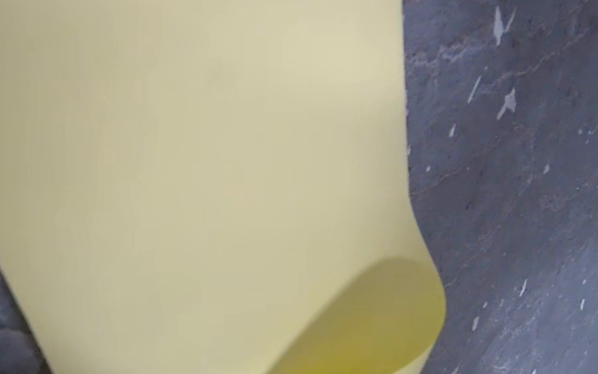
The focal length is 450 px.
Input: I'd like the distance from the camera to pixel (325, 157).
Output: Maybe 10.2 centimeters.
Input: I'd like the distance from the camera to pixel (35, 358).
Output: Maybe 6.2 centimeters.
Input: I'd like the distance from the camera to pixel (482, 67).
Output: Maybe 14.7 centimeters.
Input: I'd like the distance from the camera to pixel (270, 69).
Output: Maybe 8.6 centimeters.
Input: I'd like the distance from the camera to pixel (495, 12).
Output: Maybe 14.6 centimeters.
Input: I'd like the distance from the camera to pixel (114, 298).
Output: Maybe 7.0 centimeters.
